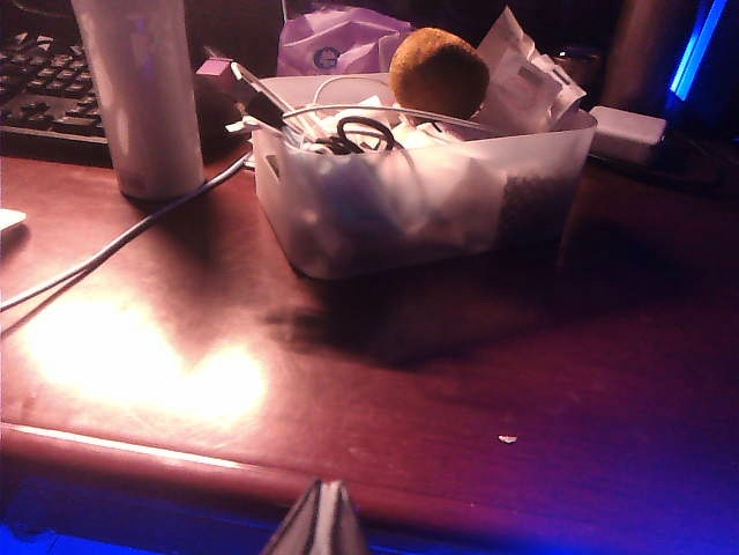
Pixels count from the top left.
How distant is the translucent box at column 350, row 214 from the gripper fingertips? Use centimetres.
23 cm in a straight line.
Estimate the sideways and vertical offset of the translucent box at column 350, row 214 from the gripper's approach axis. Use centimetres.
Go 1 cm left and 4 cm down.
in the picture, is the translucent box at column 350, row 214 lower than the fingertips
No.
